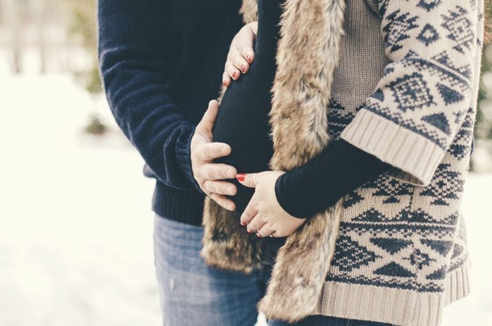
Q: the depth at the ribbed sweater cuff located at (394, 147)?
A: 116.3 cm
